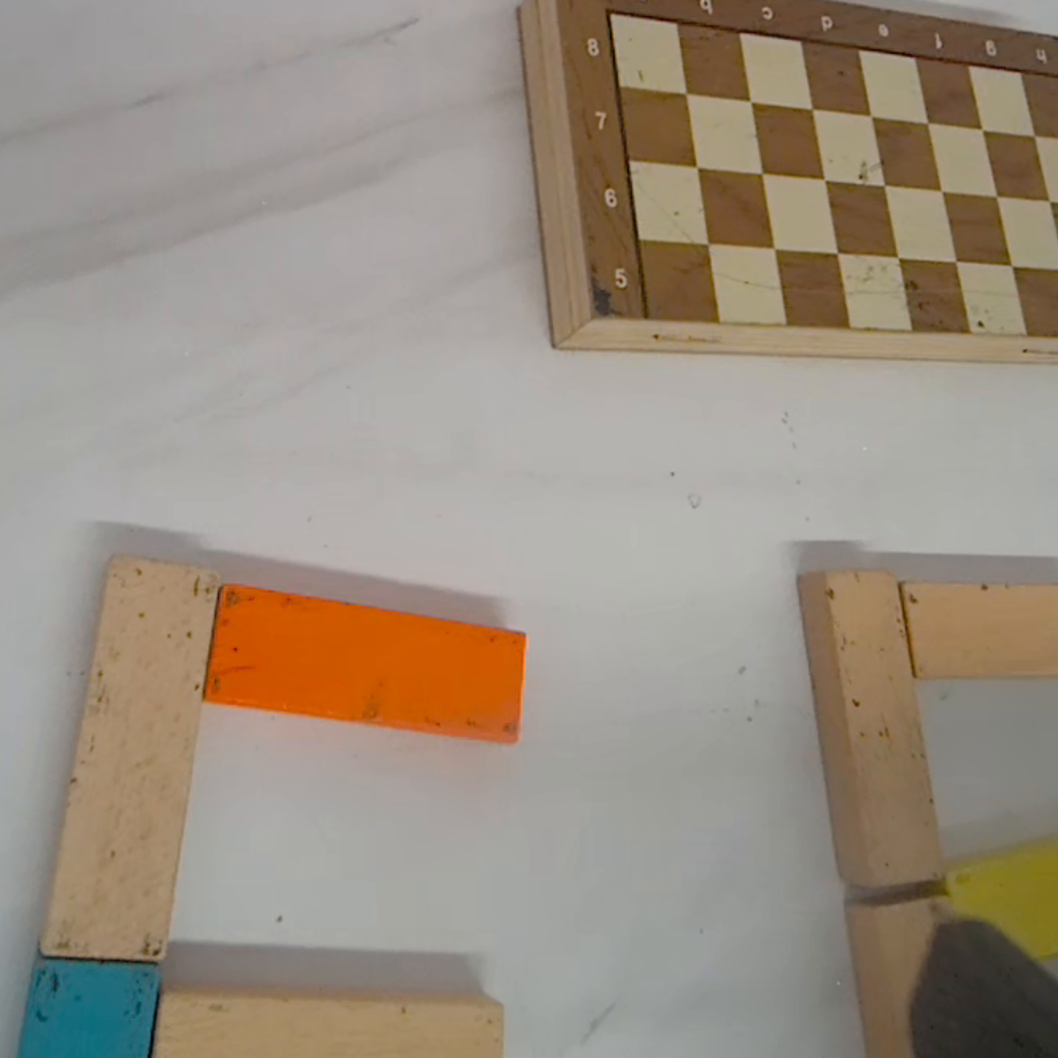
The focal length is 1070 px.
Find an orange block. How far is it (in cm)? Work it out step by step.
Location: (305, 656)
Edges: (213, 642), (521, 686)
Size in pixels = √((521 − 213)² + (686 − 642)²) = 311 px
Actual size ≈ 8.7 cm
Depth = focal length × actual size / size in pixels = 1070 × 8.7 / 311 = 29.9 cm
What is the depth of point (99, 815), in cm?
26.2
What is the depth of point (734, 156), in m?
0.36
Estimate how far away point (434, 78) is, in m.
0.37
